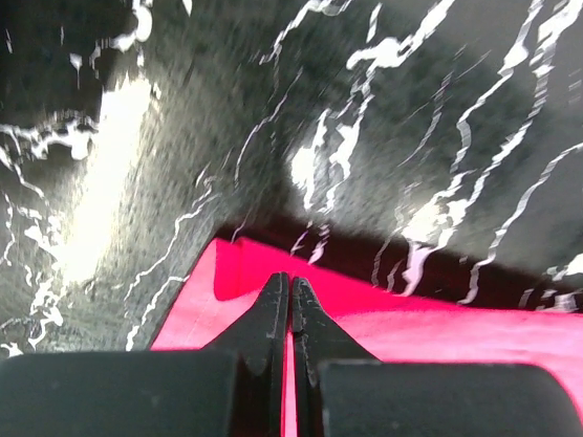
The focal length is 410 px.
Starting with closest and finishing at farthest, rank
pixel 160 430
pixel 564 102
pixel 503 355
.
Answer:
pixel 160 430, pixel 564 102, pixel 503 355

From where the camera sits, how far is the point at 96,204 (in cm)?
17.5

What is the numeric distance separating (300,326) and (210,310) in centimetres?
11.2

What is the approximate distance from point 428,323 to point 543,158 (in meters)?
0.099

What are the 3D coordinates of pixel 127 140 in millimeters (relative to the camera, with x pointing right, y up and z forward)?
(-66, 31, 166)

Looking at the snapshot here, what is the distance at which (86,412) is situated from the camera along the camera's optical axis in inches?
1.18

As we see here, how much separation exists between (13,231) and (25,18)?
85 millimetres

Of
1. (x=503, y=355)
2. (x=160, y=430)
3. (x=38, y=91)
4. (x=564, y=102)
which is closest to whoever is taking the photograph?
(x=160, y=430)

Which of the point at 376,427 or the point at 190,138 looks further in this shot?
the point at 190,138

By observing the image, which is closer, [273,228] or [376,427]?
[376,427]

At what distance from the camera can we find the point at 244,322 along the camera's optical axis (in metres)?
0.095

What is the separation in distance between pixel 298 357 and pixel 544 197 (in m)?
0.177

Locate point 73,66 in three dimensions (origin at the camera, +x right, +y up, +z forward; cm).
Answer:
(-8.1, 5.6, 15.4)

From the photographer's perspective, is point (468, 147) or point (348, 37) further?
point (468, 147)

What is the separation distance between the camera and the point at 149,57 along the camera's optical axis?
0.156 metres

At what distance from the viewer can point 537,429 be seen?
29 millimetres

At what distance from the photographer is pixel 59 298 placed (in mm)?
189

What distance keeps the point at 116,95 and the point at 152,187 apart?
0.125ft

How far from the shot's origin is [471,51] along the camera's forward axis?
0.553ft

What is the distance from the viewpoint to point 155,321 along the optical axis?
0.656 feet

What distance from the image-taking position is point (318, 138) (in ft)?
0.574

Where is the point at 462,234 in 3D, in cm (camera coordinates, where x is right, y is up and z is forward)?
(8.5, -0.8, 20.1)

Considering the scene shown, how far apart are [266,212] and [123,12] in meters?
0.094
